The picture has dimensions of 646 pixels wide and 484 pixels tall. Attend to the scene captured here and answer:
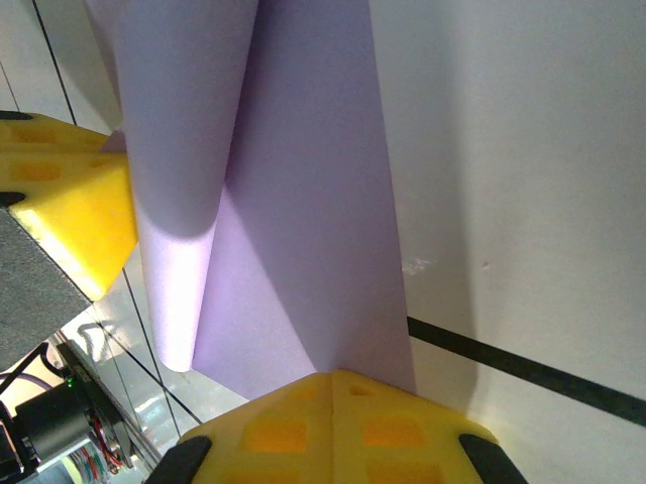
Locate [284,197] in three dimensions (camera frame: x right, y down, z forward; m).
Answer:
(-0.008, -0.010, 0.083)

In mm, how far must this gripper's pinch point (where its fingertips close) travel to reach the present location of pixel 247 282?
35

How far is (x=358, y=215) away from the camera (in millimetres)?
70

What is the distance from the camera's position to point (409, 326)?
0.071m

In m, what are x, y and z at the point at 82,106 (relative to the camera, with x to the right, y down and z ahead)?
(-0.091, -0.053, 0.150)

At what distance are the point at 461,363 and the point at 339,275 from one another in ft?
0.090

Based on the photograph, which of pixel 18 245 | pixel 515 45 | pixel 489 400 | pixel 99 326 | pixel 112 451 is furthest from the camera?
pixel 112 451

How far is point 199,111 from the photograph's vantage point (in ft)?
0.220

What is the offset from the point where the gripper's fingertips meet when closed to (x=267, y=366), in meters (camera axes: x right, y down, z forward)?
(-0.018, 0.000, 0.021)

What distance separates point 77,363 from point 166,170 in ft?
1.584

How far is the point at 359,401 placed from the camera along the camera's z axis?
7.4 centimetres

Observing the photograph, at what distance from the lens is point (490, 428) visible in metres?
0.066

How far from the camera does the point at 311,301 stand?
88mm

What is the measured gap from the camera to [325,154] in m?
0.071

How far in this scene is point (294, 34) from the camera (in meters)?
0.066

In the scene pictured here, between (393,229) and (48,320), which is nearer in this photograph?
(393,229)

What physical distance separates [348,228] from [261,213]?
0.025m

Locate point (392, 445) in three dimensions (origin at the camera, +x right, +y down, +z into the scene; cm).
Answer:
(1.1, 3.2, 6.4)

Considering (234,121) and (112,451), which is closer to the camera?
(234,121)

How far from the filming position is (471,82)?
4.9cm

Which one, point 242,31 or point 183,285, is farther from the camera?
point 183,285

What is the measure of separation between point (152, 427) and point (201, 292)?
22.4cm

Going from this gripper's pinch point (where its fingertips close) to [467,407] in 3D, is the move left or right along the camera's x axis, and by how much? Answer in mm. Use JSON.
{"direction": "right", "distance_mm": 23}

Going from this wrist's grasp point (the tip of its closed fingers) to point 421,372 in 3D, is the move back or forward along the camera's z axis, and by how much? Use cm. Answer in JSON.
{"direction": "back", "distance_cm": 2.0}

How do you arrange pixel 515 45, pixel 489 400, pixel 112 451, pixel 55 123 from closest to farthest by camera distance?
pixel 515 45 < pixel 489 400 < pixel 55 123 < pixel 112 451
